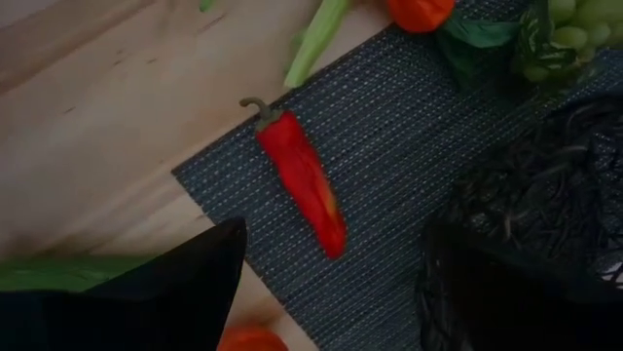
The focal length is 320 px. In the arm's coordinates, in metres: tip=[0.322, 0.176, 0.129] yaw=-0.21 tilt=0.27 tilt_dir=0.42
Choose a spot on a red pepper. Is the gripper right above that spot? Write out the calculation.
Red pepper: pixel (279, 135)
Going straight down, the gripper lands at: (293, 176)
Offset right in the image ≈ -0.009 m
Offset up in the image ≈ 0.028 m
Image right, in the arm's axes = (cos(yaw), sin(yaw)) = (cos(-0.21), sin(-0.21)) = (0.978, -0.208)
Image up, in the arm's axes = (-sin(yaw), cos(yaw)) = (0.208, 0.978)
Move = offset right × image right + offset up × image up = -0.009 × (0.978, -0.208) + 0.028 × (0.208, 0.978) = (-0.003, 0.029) m
New position = tip + move = (0.322, 0.176) + (-0.003, 0.029) = (0.319, 0.205) m
Length of the move = √((-0.003)² + 0.029²) = 0.029 m
Lined up (within 0.02 m)? 0.029 ≥ 0.02, so no
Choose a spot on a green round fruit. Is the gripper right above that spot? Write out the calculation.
Green round fruit: pixel (569, 37)
Going straight down, the gripper lands at: (293, 176)
Offset right in the image ≈ 0.183 m
Offset up in the image ≈ 0.091 m
Image right, in the arm's axes = (cos(yaw), sin(yaw)) = (cos(-0.21), sin(-0.21)) = (0.978, -0.208)
Image up, in the arm's axes = (-sin(yaw), cos(yaw)) = (0.208, 0.978)
Move = offset right × image right + offset up × image up = 0.183 × (0.978, -0.208) + 0.091 × (0.208, 0.978) = (0.198, 0.051) m
New position = tip + move = (0.322, 0.176) + (0.198, 0.051) = (0.520, 0.227) m
Length of the move = √(0.198² + 0.051²) = 0.204 m
Lined up (within 0.02 m)? 0.204 ≥ 0.02, so no
